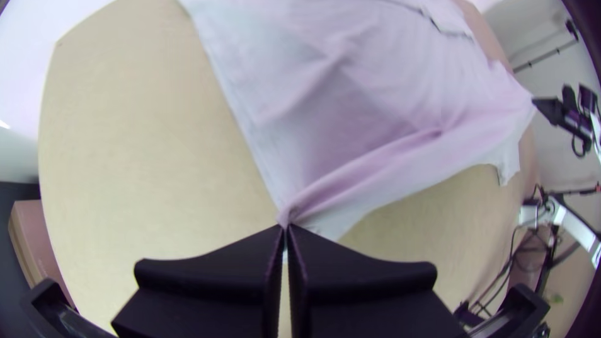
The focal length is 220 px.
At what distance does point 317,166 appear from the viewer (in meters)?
0.22

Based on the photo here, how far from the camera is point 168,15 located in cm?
20.2

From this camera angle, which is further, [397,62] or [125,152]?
[397,62]

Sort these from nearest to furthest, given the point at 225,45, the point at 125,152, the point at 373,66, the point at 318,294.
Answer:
the point at 318,294 → the point at 125,152 → the point at 225,45 → the point at 373,66

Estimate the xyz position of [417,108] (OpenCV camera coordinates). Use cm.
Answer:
(16.1, -8.2, 25.7)

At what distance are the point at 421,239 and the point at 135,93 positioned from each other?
40.1cm

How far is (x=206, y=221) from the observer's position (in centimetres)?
19.6

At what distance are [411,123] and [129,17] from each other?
43.7 centimetres

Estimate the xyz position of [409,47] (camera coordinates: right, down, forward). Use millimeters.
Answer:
(175, -190, 272)

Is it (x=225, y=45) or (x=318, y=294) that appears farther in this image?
(x=225, y=45)

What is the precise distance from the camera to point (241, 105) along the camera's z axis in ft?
0.70

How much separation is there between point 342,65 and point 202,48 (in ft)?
0.55

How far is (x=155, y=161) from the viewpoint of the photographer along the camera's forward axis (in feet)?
0.62

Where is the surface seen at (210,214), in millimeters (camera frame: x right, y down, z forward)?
(-88, 44, 198)

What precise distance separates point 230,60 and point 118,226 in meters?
0.23

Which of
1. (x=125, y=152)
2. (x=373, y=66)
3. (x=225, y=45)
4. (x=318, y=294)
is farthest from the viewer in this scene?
(x=373, y=66)

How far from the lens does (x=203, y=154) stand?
0.662ft

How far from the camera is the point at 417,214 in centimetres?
24.7

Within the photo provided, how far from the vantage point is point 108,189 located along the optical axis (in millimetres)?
173

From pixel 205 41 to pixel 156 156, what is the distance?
148 millimetres

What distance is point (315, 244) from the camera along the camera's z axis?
0.07 meters

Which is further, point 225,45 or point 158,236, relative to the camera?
point 225,45

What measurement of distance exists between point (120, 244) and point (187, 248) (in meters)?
0.09
